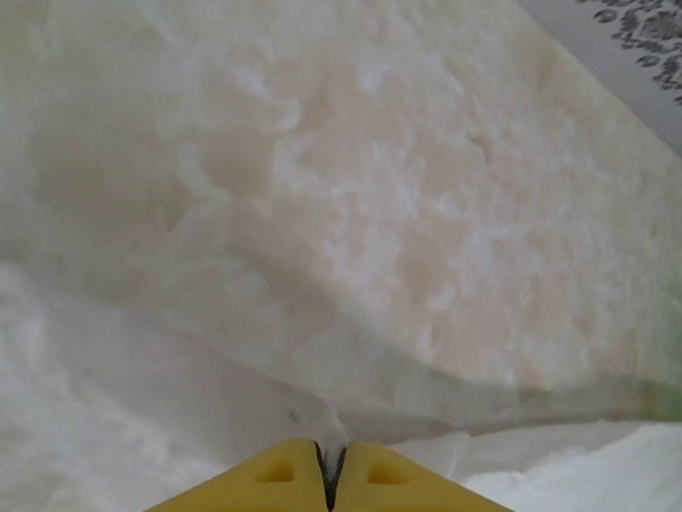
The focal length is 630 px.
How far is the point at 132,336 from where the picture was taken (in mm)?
271

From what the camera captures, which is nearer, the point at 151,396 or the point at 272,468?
the point at 272,468

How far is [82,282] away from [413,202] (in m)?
0.194

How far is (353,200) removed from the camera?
346 mm

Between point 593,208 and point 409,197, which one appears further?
point 593,208

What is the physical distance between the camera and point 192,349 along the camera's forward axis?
0.287m

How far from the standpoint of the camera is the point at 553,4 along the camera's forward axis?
43.1cm

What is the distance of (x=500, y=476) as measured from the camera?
391 mm

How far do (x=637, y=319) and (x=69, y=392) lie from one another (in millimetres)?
446

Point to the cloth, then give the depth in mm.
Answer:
(64, 405), 253 mm

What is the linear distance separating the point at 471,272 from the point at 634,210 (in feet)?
0.681

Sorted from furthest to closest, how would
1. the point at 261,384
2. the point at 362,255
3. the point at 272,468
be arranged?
the point at 362,255 > the point at 261,384 > the point at 272,468

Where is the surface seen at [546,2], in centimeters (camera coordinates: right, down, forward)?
(14.1, -17.4, 43.1)

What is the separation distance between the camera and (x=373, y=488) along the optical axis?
78mm

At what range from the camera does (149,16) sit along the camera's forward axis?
27.9 centimetres

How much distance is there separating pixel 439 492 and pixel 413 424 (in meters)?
0.301

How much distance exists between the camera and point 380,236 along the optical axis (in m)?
0.357

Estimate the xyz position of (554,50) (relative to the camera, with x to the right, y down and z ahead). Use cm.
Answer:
(15.7, -15.1, 46.4)
